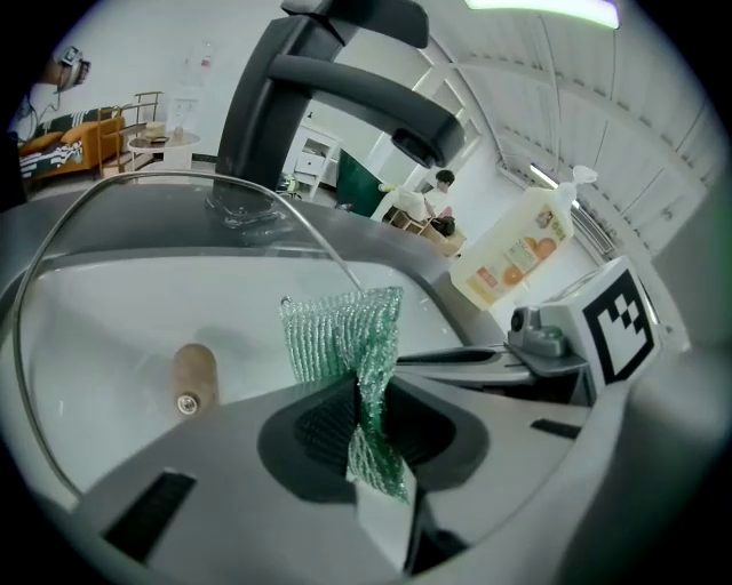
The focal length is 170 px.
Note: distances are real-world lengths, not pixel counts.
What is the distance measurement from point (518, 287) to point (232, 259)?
374 millimetres

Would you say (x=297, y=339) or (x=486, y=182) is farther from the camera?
(x=486, y=182)

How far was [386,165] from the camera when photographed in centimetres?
239.7

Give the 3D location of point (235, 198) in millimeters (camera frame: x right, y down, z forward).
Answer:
(-96, -68, 100)

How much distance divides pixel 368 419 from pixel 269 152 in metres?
0.190

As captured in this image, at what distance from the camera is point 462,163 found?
274.8 centimetres

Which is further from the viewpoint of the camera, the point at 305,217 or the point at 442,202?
the point at 442,202

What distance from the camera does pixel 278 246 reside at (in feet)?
0.410

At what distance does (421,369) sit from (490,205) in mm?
4814

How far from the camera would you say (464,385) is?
0.084 metres

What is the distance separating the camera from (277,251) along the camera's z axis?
126 mm

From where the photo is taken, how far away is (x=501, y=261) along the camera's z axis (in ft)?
0.728

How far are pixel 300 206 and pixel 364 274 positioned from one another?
0.113 m

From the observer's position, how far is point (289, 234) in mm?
140

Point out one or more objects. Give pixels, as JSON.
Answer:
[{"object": "black faucet", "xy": [344, 80]}, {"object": "wooden knob", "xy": [191, 378]}, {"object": "glass pot lid", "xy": [136, 286]}]

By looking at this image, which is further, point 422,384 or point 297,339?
point 297,339

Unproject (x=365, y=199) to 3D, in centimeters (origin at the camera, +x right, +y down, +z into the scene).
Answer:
(-0.9, -112.5, 198.8)

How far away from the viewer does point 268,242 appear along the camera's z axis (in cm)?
12.1
